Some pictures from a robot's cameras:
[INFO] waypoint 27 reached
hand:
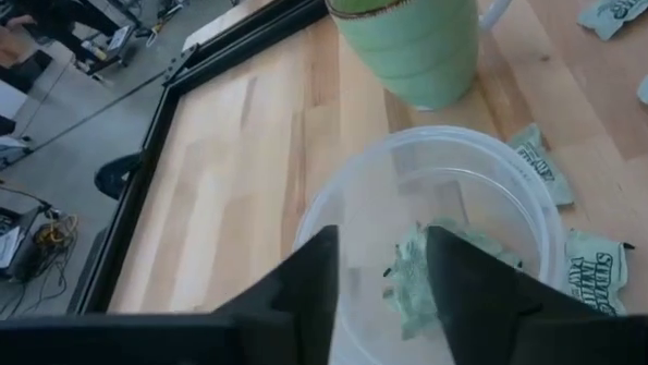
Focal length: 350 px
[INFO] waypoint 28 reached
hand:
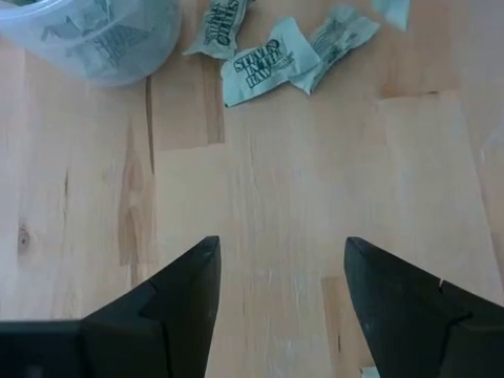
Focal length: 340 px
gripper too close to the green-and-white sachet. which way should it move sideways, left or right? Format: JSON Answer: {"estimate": "right"}
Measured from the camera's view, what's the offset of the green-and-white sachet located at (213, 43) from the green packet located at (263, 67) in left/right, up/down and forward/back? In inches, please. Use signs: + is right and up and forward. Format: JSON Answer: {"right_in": -1.1, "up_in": 0.7, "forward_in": 0.3}
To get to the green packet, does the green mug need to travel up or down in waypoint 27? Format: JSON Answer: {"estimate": "down"}
